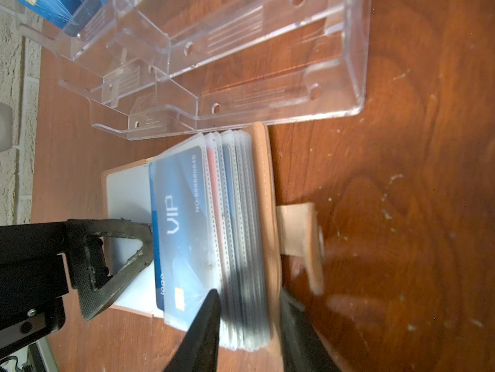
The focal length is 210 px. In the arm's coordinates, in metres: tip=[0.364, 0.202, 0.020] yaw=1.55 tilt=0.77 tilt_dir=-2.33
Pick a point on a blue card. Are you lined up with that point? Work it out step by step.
Blue card: pixel (178, 225)
Going straight down, the gripper lands at: (253, 301)
Offset right in the image: about -0.033 m
Offset up in the image: about 0.031 m
Image right, in the arm's axes = (cos(yaw), sin(yaw)) = (cos(1.55), sin(1.55)) = (0.021, 1.000)
Image up, in the arm's axes = (-sin(yaw), cos(yaw)) = (-1.000, 0.021)
Move = offset right * image right + offset up * image up = -0.033 * (0.021, 1.000) + 0.031 * (-1.000, 0.021) = (-0.032, -0.032) m
Goal = tip + move = (0.364, 0.202) + (-0.032, -0.032) = (0.332, 0.170) m
Length of the move = sqrt((-0.032)^2 + (-0.032)^2) = 0.045 m
Lined up (within 0.02 m)? 0.045 >= 0.02, so no
